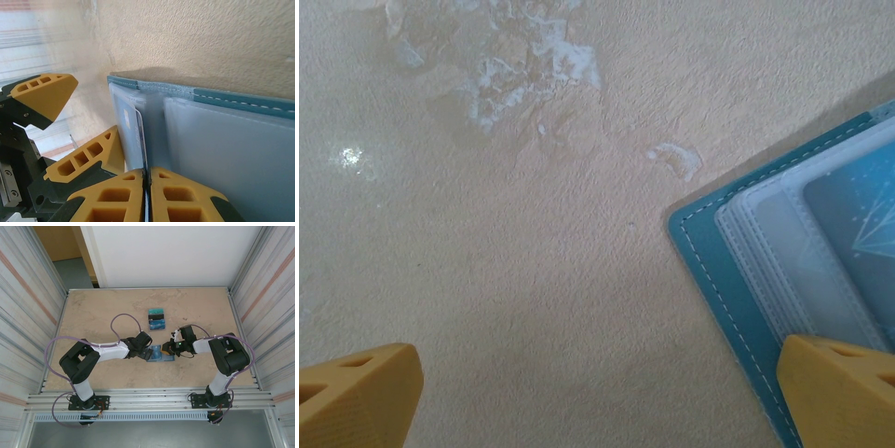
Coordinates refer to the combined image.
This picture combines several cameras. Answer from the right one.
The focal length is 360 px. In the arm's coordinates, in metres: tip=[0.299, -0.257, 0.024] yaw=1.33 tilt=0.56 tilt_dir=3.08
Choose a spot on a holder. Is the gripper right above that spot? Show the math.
Holder: at (717, 270)
Spot straight below the gripper: (600, 346)
Offset right in the image: about 0.031 m
Offset up in the image: about 0.022 m
Image right, in the arm's axes = (cos(yaw), sin(yaw)) = (cos(1.33), sin(1.33)) = (0.238, 0.971)
Image up, in the arm's axes = (-sin(yaw), cos(yaw)) = (-0.971, 0.238)
Move = offset right * image right + offset up * image up = 0.031 * (0.238, 0.971) + 0.022 * (-0.971, 0.238) = (-0.014, 0.035) m
Goal = tip + move = (0.299, -0.257) + (-0.014, 0.035) = (0.285, -0.222) m
Distance to move = sqrt((-0.014)^2 + 0.035^2) = 0.038 m
Lined up (within 0.02 m)? 0.038 >= 0.02, so no
